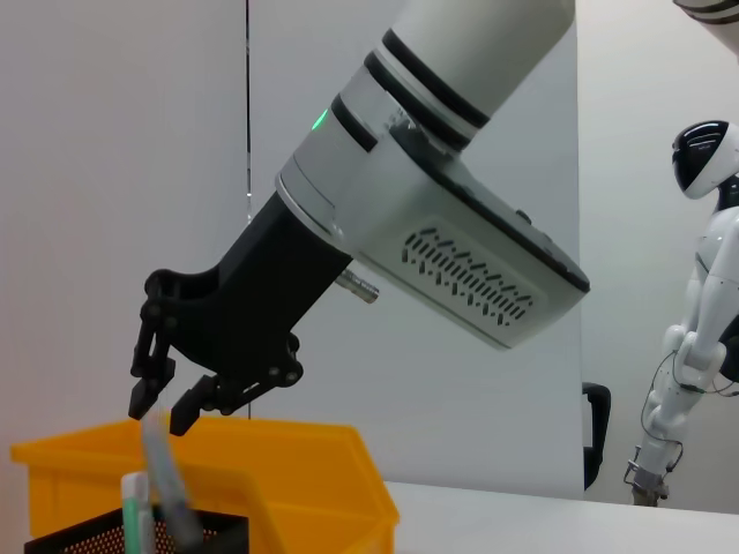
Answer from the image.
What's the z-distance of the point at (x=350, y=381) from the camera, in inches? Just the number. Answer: 34.0
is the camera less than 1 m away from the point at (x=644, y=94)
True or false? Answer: False
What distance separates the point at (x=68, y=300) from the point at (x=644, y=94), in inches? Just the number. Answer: 84.1
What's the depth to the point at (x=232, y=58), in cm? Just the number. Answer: 87.6
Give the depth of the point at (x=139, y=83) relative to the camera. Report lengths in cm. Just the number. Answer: 72.0
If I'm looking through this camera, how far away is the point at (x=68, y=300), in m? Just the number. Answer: 0.633
